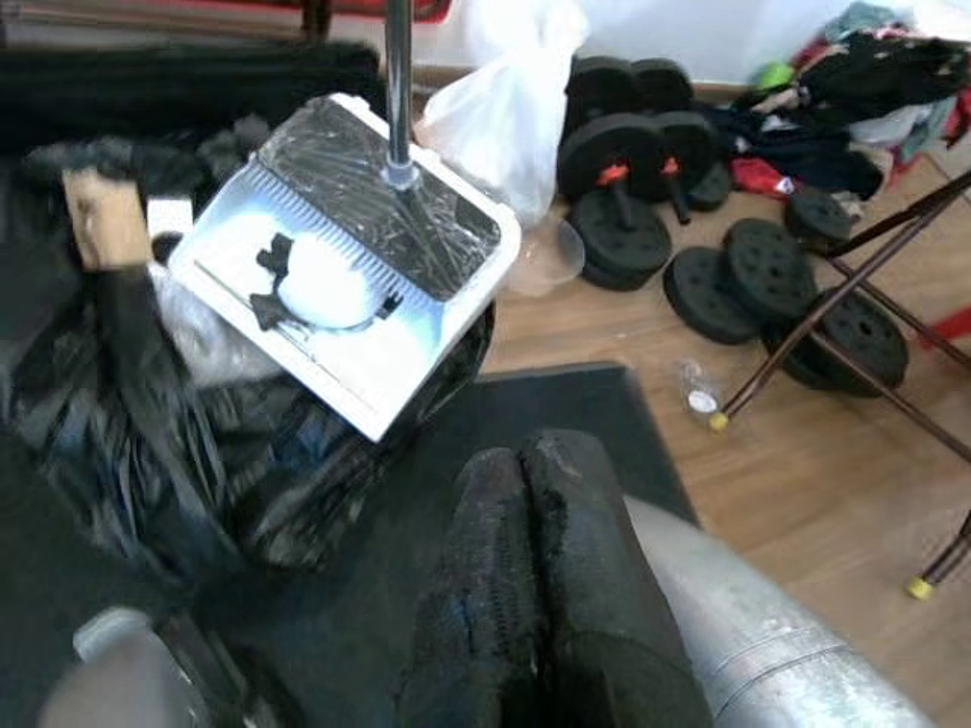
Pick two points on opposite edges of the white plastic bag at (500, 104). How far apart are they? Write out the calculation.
Physical size: about 21.2 cm
Endpoints: (438, 92), (563, 117)
Size in the image = sqrt((563 - 438)^2 + (117 - 92)^2) = 127 px
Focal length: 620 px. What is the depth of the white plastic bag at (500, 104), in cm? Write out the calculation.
Distance = focal length * physical size / size in the image = 620 * 21.2 / 127 = 103.5 cm
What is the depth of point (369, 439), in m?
0.64
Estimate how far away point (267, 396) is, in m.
0.62
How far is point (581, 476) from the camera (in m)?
0.08
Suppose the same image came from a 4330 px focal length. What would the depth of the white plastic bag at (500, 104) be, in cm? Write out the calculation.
Distance = focal length * physical size / size in the image = 4330 * 21.2 / 127 = 722.8 cm
